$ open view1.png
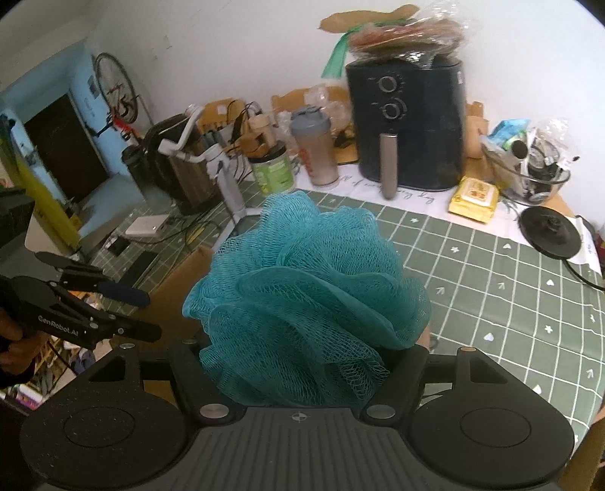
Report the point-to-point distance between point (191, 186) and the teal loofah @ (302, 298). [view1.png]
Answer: Just about 70.7cm.
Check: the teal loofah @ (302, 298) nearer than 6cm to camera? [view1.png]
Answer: Nope.
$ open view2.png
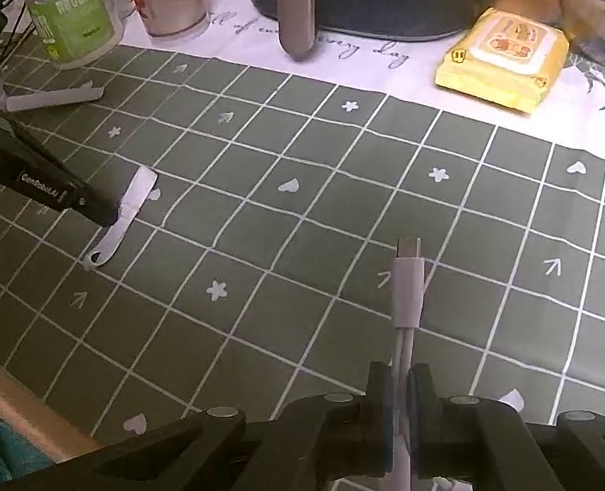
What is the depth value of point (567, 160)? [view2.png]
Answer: The camera is 36.8cm from point (567, 160).
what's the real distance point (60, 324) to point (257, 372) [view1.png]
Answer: Estimated: 16.0cm.
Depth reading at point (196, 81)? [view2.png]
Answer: It's about 48.8cm away.
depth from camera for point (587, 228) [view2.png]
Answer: Approximately 32.7cm.
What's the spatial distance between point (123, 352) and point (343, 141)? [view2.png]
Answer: Around 22.7cm.
